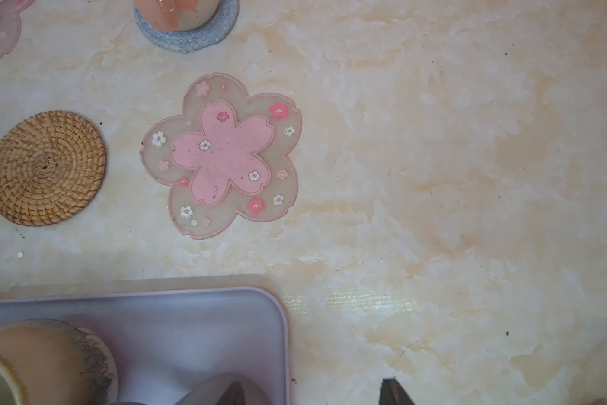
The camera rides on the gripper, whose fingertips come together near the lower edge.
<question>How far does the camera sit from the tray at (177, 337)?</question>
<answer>~24.5 cm</answer>
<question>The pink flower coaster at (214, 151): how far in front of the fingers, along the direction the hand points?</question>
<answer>~21.9 cm</answer>
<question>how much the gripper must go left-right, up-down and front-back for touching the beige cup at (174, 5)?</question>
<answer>11.4 cm to the left; 13.7 cm up; 24.0 cm forward</answer>
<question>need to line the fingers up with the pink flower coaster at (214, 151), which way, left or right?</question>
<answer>left</answer>
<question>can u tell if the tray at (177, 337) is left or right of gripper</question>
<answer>left</answer>
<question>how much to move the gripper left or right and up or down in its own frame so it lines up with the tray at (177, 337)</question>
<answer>11.2 cm to the left; 9.7 cm down</answer>
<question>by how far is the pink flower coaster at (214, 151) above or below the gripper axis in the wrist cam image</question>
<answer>2.7 cm up</answer>
